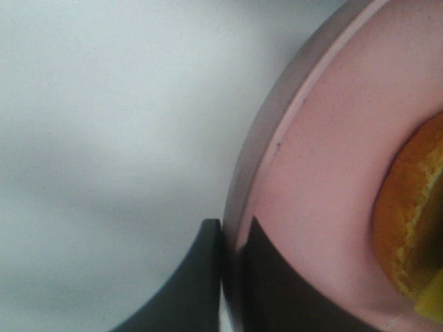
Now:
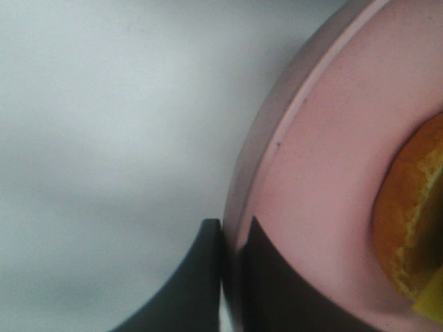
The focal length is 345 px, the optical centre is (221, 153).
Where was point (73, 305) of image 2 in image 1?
[155, 286]
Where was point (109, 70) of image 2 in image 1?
[202, 69]
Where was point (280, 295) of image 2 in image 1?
on the gripper
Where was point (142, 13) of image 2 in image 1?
[233, 18]
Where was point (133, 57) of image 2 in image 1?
[223, 58]
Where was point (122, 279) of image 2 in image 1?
hidden
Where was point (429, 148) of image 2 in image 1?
moved
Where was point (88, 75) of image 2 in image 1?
[185, 74]
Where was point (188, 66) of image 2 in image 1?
[269, 67]
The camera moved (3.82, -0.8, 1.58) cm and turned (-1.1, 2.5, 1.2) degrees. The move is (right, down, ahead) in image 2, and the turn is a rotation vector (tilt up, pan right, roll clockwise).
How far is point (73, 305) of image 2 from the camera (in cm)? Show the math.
In image 1: (155, 286)
Lens distortion: small
Corrected for the turn = (155, 286) rotated by (1.1, -2.5, -1.2) degrees = (143, 281)
Shift in x = 143 - 73 = 70 px
Pixels from centre = 143 - 221 = -78 px
Depth = (focal length * move right - pixels from centre * move ahead) / shift = (345 * 3.82 - (-78) * 1.58) / 70 = (1317.9 - (-123.24)) / 70 = 1441.14 / 70 = 20.6 cm
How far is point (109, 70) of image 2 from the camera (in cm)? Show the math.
In image 1: (202, 69)
Lens distortion: small
Corrected for the turn = (202, 69) rotated by (1.1, -2.5, -1.2) degrees = (185, 62)
Shift in x = 185 - 109 = 76 px
Pixels from centre = 185 - 221 = -36 px
Depth = (focal length * move right - pixels from centre * move ahead) / shift = (345 * 3.82 - (-36) * 1.58) / 76 = (1317.9 - (-56.88)) / 76 = 1374.78 / 76 = 18.1 cm
